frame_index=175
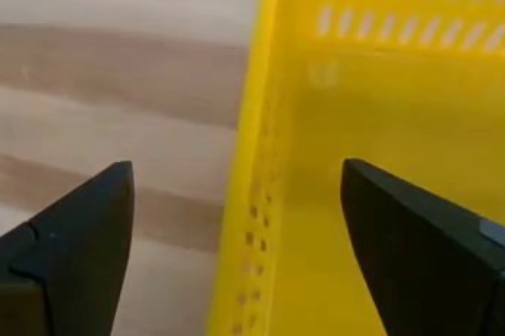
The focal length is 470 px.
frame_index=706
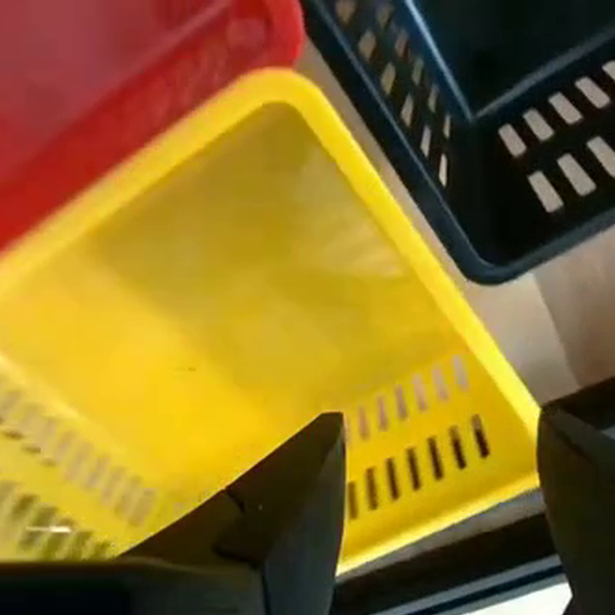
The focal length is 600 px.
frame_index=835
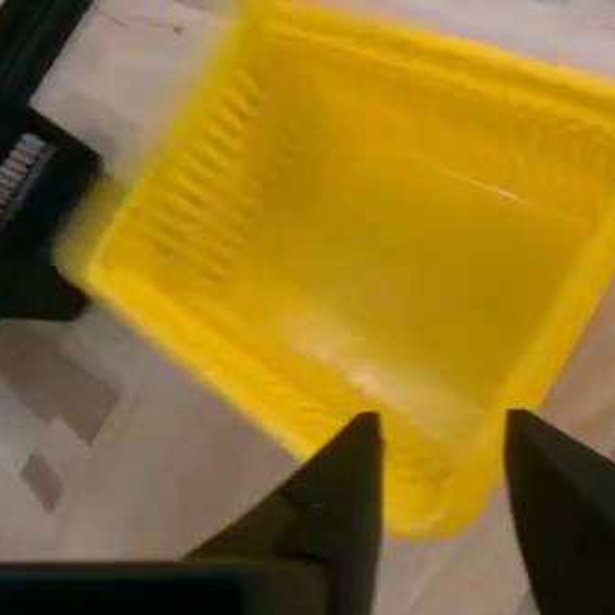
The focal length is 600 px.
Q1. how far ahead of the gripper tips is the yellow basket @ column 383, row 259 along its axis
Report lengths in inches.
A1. 5.1 inches

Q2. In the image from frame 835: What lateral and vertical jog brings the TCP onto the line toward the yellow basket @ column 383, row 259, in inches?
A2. Left: 0.6 inches, up: 0.1 inches

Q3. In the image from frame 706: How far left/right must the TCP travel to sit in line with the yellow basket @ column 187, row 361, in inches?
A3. Left: 3.0 inches

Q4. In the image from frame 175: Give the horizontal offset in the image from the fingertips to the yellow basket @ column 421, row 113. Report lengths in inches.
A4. Right: 2.7 inches

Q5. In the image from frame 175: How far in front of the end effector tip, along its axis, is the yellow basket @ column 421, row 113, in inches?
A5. 2.3 inches

